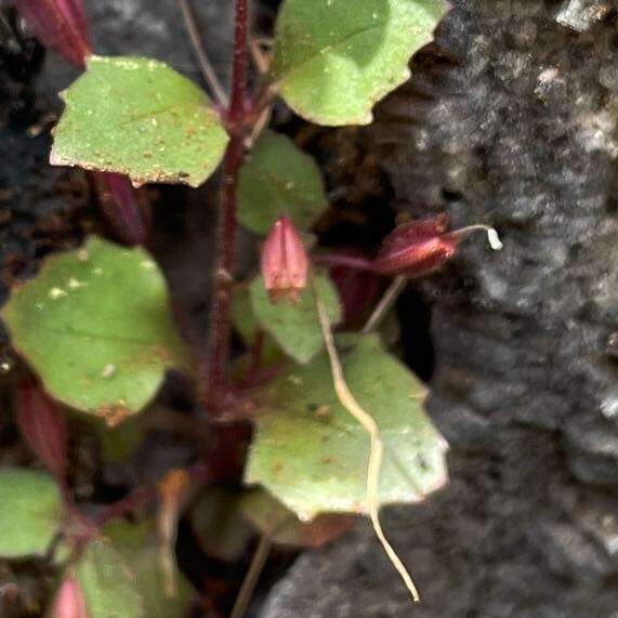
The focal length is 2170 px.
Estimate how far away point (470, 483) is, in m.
0.169
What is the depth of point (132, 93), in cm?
15.5
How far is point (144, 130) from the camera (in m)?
0.154
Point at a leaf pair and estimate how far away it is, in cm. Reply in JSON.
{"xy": [305, 73], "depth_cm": 15.6}
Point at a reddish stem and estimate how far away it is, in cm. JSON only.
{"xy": [236, 83], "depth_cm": 15.8}
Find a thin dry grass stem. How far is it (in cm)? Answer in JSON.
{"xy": [377, 446], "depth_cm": 15.9}
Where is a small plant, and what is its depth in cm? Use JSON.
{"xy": [150, 118], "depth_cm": 15.5}
